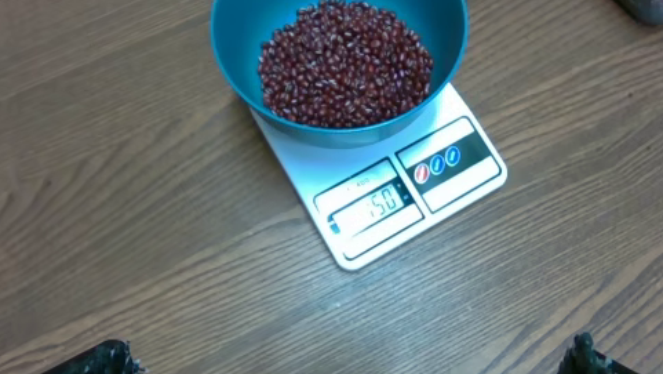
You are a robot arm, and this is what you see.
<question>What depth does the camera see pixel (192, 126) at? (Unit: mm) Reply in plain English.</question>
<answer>Pixel (192, 126) appears at a camera distance of 390 millimeters.</answer>
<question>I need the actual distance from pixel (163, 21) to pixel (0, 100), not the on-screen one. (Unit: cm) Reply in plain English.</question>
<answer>Taking depth into account, pixel (163, 21) and pixel (0, 100) are 15.7 centimeters apart.</answer>
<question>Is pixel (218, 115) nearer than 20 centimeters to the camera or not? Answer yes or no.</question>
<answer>no</answer>
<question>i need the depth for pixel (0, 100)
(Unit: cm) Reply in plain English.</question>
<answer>The estimated depth of pixel (0, 100) from the camera is 40.9 centimeters.</answer>
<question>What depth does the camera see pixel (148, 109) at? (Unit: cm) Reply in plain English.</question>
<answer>From the viewpoint of this photo, pixel (148, 109) is 39.8 centimeters away.</answer>
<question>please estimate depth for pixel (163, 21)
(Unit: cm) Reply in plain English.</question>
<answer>Relative to the camera, pixel (163, 21) sits at a depth of 43.1 centimeters.</answer>
